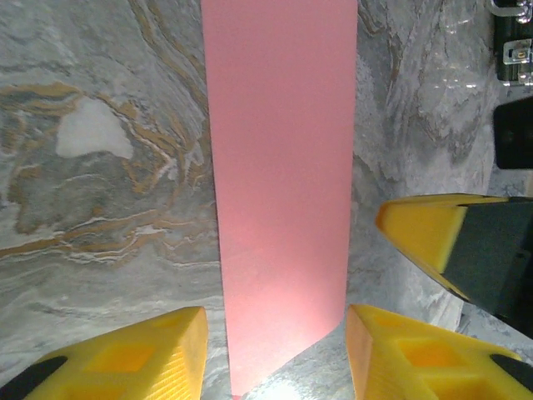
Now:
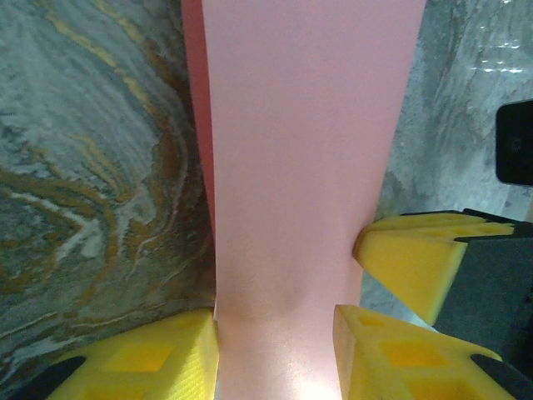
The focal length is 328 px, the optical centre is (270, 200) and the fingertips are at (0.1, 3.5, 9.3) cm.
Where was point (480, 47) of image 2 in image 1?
[420, 66]
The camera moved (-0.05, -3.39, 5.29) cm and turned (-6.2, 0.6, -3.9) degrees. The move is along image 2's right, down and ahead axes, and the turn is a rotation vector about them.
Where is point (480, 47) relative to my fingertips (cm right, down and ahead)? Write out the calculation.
Same point in image 1: (420, 66)
Lens distortion: small
Without the rotation = (420, 66) rotated by (6.2, -0.6, 3.9) degrees = (434, 34)
Disparity in x = 434 - 480 = -46 px
Pixels from centre = 434 - 270 = 164 px
Depth = (focal length × move right - pixels from centre × move ahead) / disparity = (328 × (-0.05) - 164 × 5.29) / (-46) = (-16.4 - 867.56) / (-46) = -883.96 / (-46) = 19.2 cm
Right of the camera ≈ 12.5 cm
Down from the camera ≈ -9.1 cm
From the fingertips = (right, down, depth) - fingertips = (12.5, -9.1, 19.2) - (0.1, 3.5, 9.3) = (12.4, -12.6, 9.9) cm
Between the fingers? no
